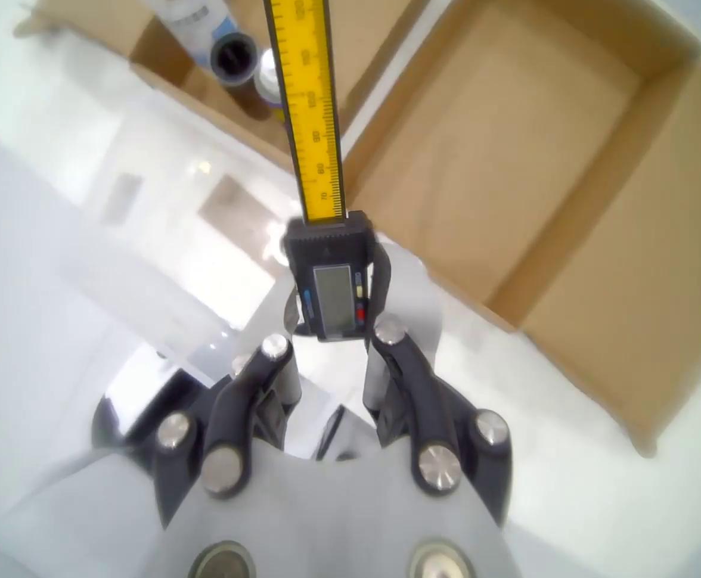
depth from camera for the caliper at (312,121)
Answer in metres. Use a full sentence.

Relative to the camera, the caliper at (312,121) sits at a depth of 0.076 metres.

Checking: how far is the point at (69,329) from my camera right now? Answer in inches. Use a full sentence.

Looking through the camera, the point at (69,329) is about 42.7 inches away.

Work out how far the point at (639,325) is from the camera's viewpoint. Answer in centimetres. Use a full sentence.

The point at (639,325) is at a depth of 28.6 centimetres.

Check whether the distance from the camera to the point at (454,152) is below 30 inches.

Yes

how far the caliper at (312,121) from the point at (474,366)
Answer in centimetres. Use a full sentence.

The segment joining the caliper at (312,121) and the point at (474,366) has a length of 32.8 centimetres.

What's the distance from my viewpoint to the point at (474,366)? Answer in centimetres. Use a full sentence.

The distance between the lens and the point at (474,366) is 33.5 centimetres.

